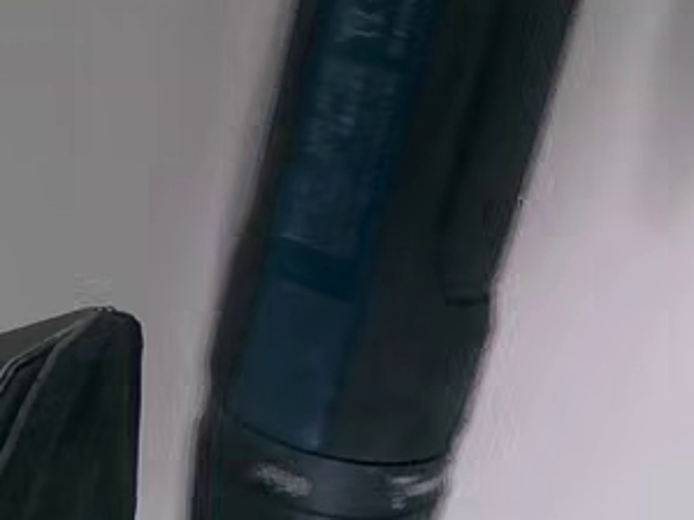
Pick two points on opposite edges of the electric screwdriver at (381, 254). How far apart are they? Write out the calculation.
True size: about 3.1 cm
Opposite edges: (247, 215), (490, 287)
Size in the image = sqrt((490 - 247)^2 + (287 - 215)^2) = 253 px
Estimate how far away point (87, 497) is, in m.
0.078
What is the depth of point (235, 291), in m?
0.115
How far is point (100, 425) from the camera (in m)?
0.085
